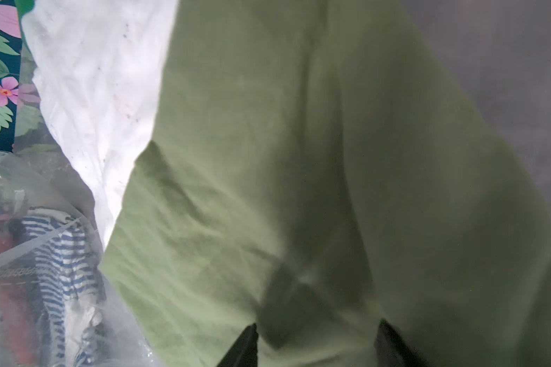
- Relative to my gripper, is the white garment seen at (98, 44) on the left or the right?
= left
- How far does the camera sit from the white garment, in inches? No need to be exact.
= 6
